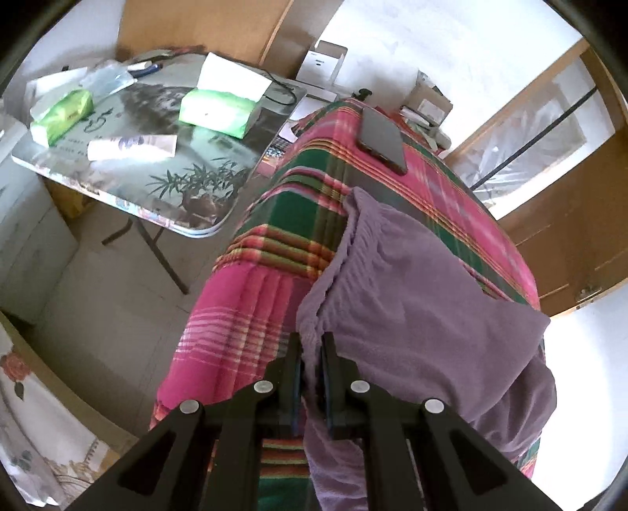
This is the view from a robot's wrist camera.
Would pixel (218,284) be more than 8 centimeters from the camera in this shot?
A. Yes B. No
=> A
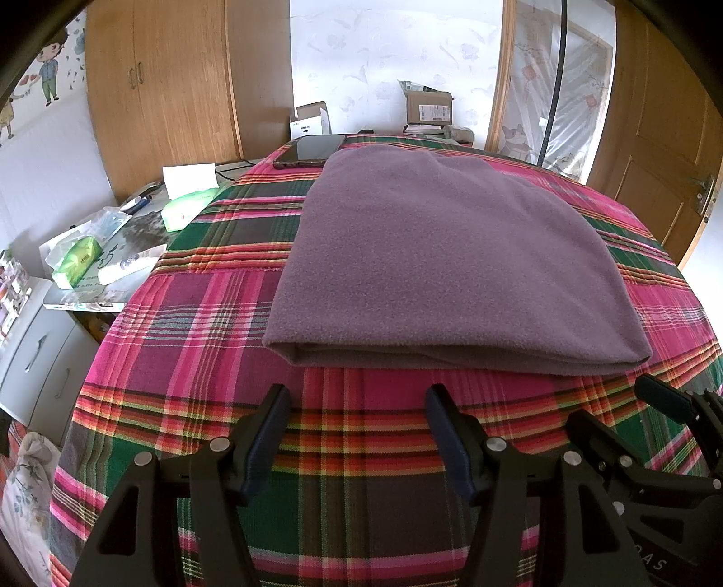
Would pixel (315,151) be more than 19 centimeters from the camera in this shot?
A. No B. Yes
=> B
